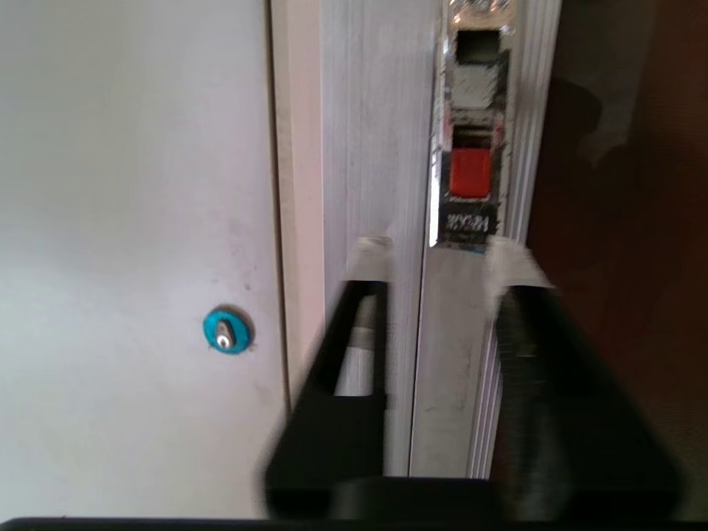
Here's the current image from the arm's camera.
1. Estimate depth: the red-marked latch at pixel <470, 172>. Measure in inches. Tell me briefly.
It's 5.1 inches away.
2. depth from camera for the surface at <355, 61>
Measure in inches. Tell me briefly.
Around 5.4 inches.
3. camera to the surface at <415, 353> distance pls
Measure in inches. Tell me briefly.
It's 6.4 inches away.
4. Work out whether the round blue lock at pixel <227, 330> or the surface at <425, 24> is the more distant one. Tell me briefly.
That's the round blue lock at pixel <227, 330>.
